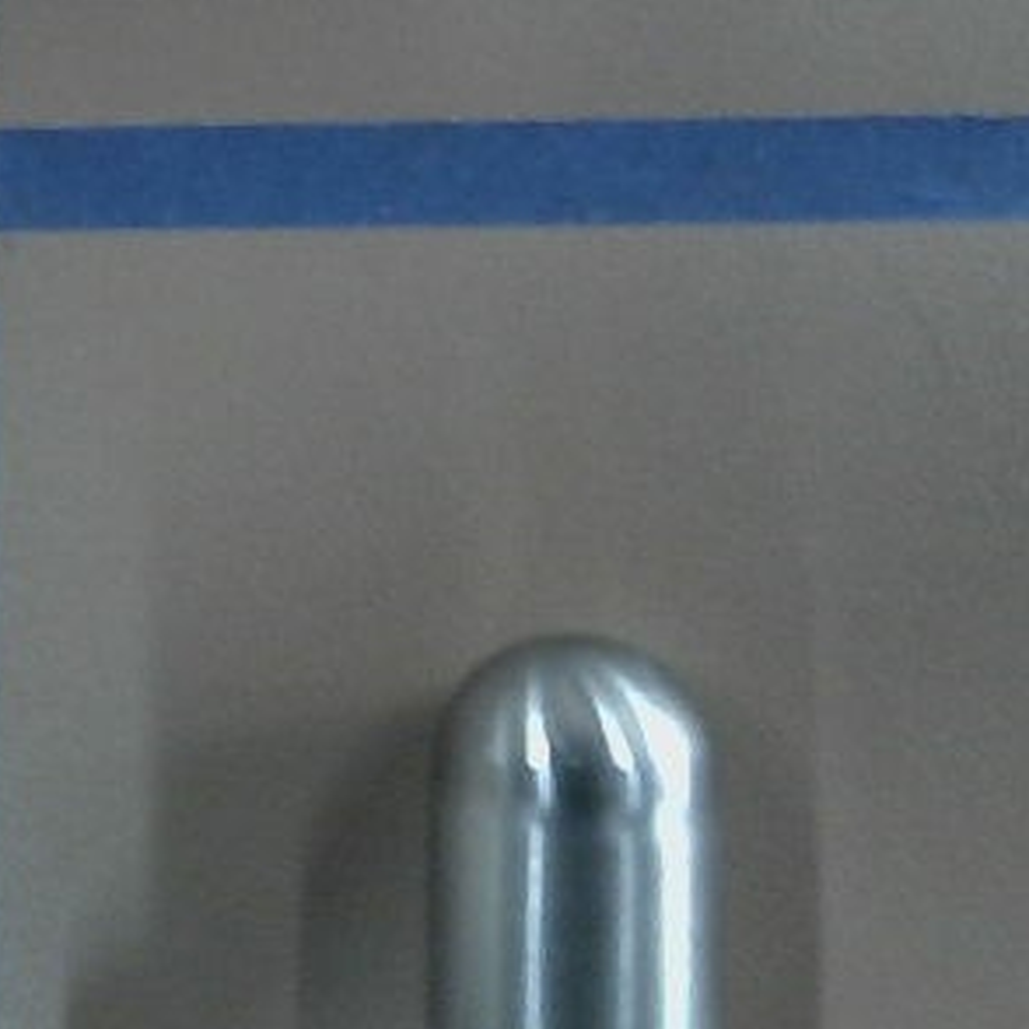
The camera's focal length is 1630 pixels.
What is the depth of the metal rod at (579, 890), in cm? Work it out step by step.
Real span: about 2.4 cm
Endpoints: (435, 890), (712, 890)
Span in the image = 712 - 435 = 277 px
Distance from the camera = focal length * real span / span in the image = 1630 * 2.4 / 277 = 14.1 cm
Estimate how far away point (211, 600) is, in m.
0.152
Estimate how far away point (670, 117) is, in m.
0.152
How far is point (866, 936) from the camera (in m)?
0.148
